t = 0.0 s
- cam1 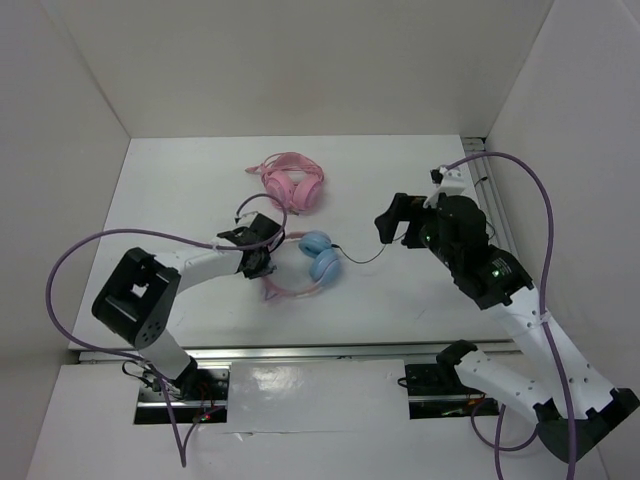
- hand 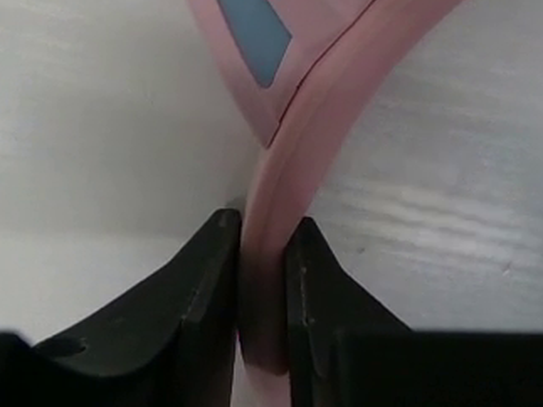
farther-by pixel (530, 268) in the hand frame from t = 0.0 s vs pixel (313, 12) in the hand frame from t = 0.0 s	5.8 cm
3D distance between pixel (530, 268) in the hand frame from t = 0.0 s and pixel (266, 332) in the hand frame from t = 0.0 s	7.5 cm
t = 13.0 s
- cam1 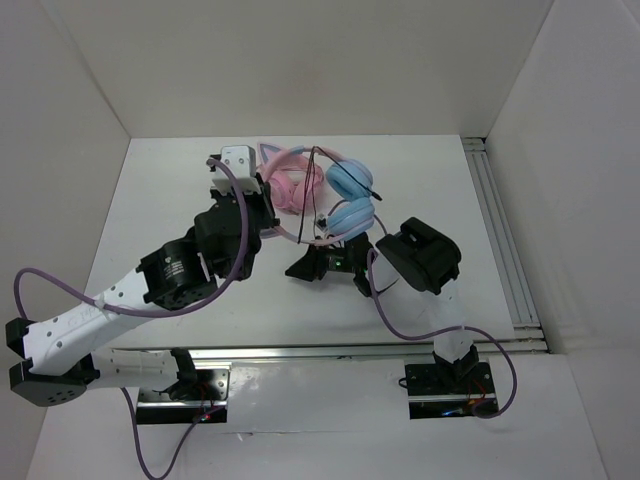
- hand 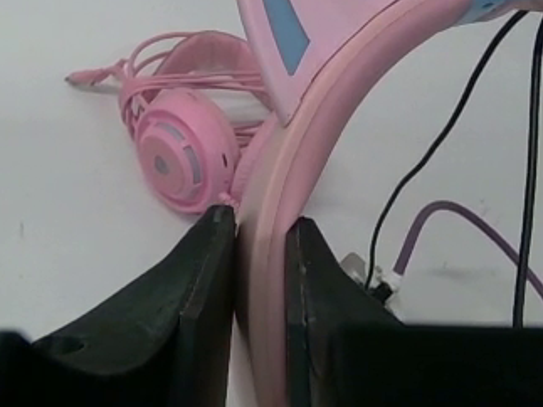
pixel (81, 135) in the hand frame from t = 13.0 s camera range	63.0 cm
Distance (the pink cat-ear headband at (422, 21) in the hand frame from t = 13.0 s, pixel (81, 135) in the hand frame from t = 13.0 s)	53.2 cm
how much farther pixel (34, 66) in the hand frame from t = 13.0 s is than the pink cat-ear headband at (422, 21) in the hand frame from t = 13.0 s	52.1 cm
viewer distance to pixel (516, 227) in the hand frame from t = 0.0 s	16.0 cm
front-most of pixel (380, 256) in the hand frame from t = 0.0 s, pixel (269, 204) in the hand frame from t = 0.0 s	pixel (269, 204) in the hand frame from t = 0.0 s
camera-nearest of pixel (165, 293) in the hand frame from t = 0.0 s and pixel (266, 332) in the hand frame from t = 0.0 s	pixel (165, 293) in the hand frame from t = 0.0 s
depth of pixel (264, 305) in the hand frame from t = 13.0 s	13.2 cm
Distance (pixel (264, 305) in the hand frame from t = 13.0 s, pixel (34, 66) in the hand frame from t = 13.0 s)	60.5 cm
